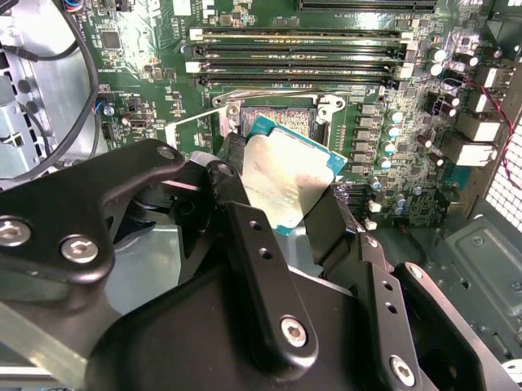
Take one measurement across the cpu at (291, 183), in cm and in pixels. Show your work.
Physical span ≈ 4.0 cm
Edge pixels: (243, 158), (319, 198)
Apparent span = √((319 − 243)² + (198 − 158)²) = 86 px
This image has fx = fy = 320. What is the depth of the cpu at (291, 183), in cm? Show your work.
Depth = focal length × physical span / apparent span = 320 × 4.0 / 86 = 14.9 cm
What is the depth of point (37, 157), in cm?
20.0
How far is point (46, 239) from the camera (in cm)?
6.1
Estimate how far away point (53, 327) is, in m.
0.057
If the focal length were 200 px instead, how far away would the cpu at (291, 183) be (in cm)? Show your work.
Depth = focal length × physical span / apparent span = 200 × 4.0 / 86 = 9.3 cm
